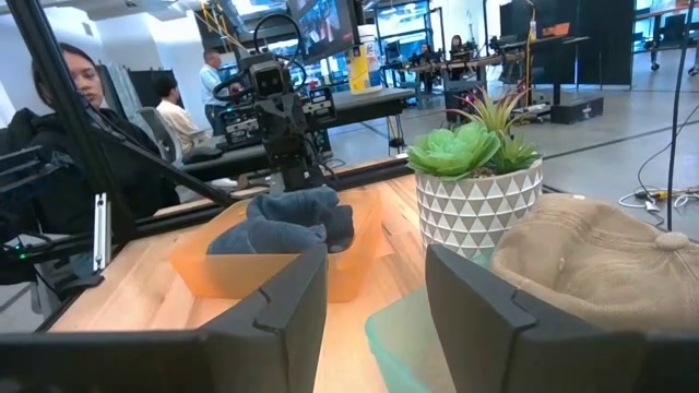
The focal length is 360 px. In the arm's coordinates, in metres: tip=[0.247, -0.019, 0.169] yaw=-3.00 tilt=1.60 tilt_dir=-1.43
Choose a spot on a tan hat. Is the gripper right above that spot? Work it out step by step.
Tan hat: pixel (595, 257)
Where the gripper would land: below the image
Offset right in the image ≈ 0.149 m
Offset up in the image ≈ 0.122 m
Image right, in the arm's axes = (cos(yaw), sin(yaw)) = (cos(-3.00), sin(-3.00)) = (-0.990, -0.141)
Image up, in the arm's axes = (-sin(yaw), cos(yaw)) = (0.141, -0.990)
Move = offset right × image right + offset up × image up = 0.149 × (-0.990, -0.141) + 0.122 × (0.141, -0.990) = (-0.130, -0.142) m
Target = tip + move = (0.247, -0.019) + (-0.130, -0.142) = (0.117, -0.161) m
Distance to move = √((-0.130)² + (-0.142)²) = 0.193 m
Lined up (within 0.02 m)? 0.193 ≥ 0.02, so no
